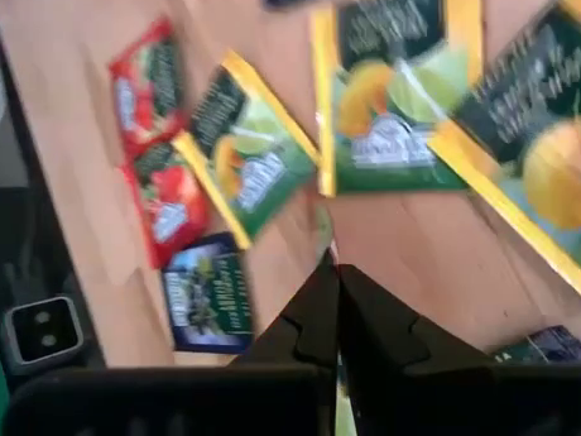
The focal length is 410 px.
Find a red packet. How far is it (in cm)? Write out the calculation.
Location: (171, 196)
Edge pixels: (153, 144), (184, 248)
Size in the image = sqrt((184 - 153)^2 + (248 - 144)^2) = 109 px
Actual size ≈ 6.9 cm
Depth = focal length * actual size / size in the image = 410 * 6.9 / 109 = 26.0 cm
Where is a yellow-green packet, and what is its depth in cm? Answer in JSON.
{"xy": [243, 144], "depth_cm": 20.3}
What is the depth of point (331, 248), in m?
0.180
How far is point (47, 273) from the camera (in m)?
0.337
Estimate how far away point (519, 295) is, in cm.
13.3
